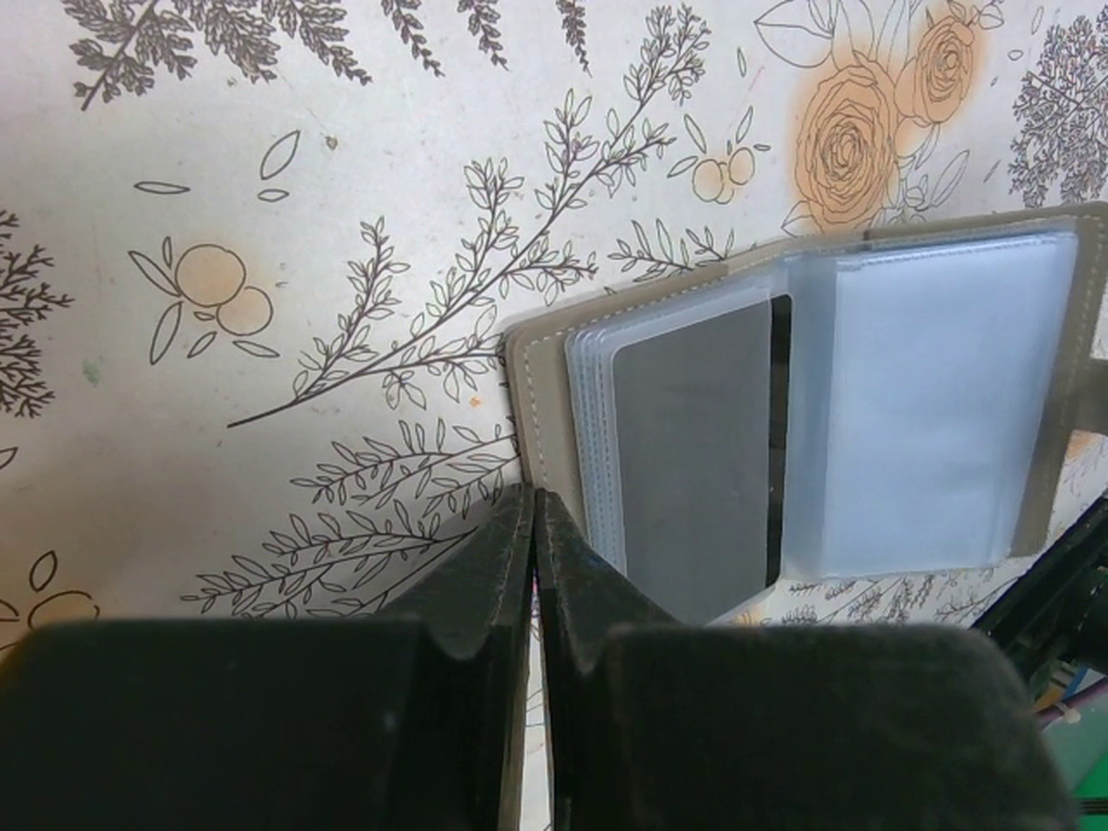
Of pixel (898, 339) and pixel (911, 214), pixel (898, 339) is higher.
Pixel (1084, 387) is 4.6 centimeters above the tabletop.
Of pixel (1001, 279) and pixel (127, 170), pixel (1001, 279) is higher.
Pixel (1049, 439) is 4.4 centimeters above the tabletop.
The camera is 12.0 centimeters above the tabletop.
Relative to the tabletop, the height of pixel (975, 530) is 3.7 centimeters.
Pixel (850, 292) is 1.8 centimeters above the tabletop.
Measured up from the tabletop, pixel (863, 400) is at 2.0 centimeters.
